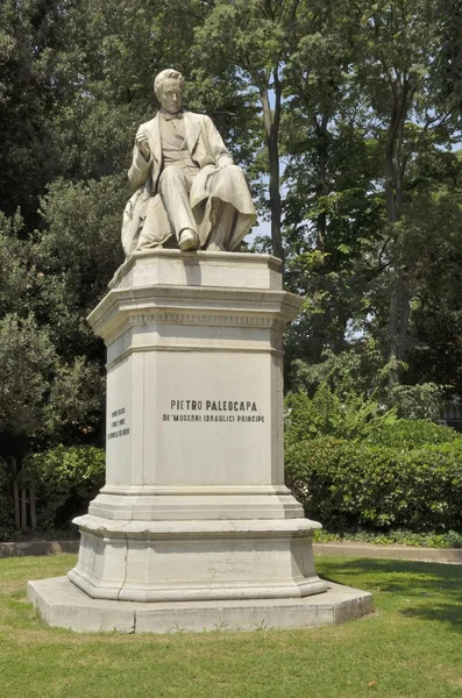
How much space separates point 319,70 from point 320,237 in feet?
21.6

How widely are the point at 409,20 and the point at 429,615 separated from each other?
2073 centimetres

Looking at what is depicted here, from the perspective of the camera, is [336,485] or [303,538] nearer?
[303,538]

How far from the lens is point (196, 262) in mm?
9297

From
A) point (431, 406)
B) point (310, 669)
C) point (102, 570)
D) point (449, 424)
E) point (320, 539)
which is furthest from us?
point (449, 424)

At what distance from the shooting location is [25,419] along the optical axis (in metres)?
17.9

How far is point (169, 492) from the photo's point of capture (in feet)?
29.0

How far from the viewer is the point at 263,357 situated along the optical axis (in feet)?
30.7

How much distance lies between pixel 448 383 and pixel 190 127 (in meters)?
29.4

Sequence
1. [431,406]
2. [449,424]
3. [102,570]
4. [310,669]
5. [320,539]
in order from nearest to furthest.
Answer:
1. [310,669]
2. [102,570]
3. [320,539]
4. [431,406]
5. [449,424]

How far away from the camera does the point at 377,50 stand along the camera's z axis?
25.9 metres

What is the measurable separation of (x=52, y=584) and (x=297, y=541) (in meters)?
2.62

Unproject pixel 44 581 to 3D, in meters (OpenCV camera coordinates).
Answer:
(-1.95, 2.43, 10.20)

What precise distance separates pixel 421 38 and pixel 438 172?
732cm

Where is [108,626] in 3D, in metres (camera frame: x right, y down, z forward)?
(-1.00, 2.27, 7.96)

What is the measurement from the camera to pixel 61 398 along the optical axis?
18.8 meters

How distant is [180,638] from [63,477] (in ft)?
33.9

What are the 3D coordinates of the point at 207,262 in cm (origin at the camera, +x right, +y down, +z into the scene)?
(-22, -83, 931)

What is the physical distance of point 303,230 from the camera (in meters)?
32.0

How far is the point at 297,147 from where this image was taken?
3025 centimetres

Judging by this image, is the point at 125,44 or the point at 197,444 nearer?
the point at 197,444

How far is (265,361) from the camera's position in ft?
30.7
